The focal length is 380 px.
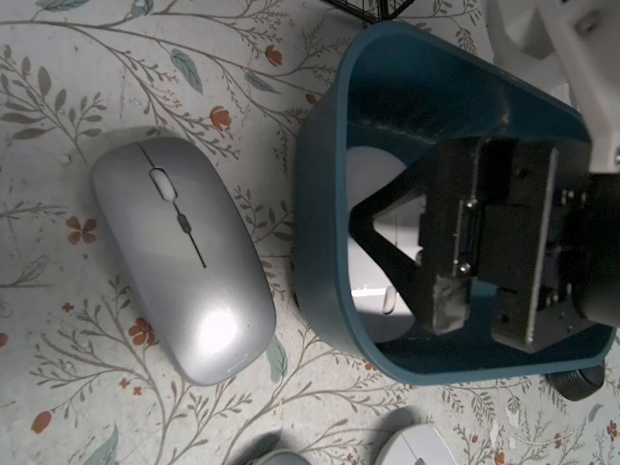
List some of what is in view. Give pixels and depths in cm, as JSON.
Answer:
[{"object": "silver mouse", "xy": [181, 260], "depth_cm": 16.5}]

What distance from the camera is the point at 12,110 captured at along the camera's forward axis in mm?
163

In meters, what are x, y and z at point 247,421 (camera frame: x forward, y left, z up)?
(0.190, 0.032, -0.092)

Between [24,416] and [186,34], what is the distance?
18.3 centimetres

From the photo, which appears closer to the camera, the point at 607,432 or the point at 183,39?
the point at 183,39

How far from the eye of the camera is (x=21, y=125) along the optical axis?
0.537ft

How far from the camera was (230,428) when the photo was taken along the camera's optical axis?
185 mm

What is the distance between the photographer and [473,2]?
0.35 meters

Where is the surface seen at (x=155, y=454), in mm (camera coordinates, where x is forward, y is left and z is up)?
(166, 71, -95)

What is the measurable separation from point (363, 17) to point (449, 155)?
176 mm

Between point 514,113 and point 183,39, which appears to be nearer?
point 183,39

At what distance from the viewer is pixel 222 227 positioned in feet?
0.58

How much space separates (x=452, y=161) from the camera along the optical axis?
131 mm

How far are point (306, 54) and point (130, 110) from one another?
0.11 m

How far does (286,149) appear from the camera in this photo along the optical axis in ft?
0.76

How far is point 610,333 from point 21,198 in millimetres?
352

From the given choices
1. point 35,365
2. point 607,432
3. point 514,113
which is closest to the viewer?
point 35,365

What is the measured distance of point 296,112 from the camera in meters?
0.24
